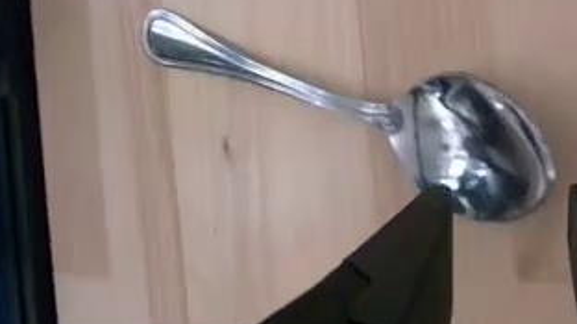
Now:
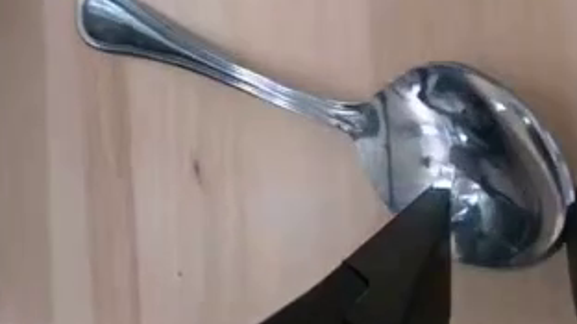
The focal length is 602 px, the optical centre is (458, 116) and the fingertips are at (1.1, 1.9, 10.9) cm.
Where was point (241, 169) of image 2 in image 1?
[265, 149]
